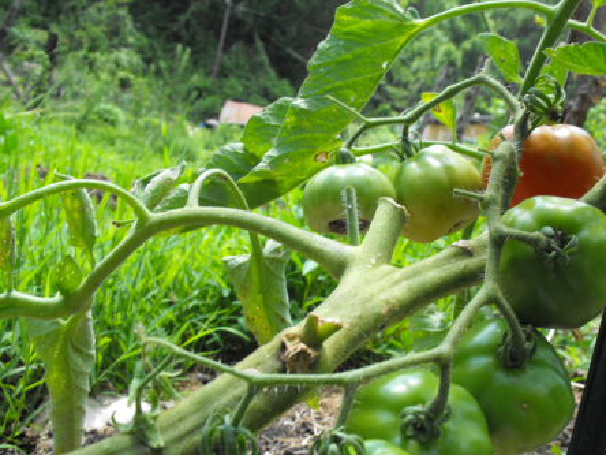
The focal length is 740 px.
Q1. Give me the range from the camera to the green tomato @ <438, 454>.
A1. ~12.1 in

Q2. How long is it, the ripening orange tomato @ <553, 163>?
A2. ~2.8 in

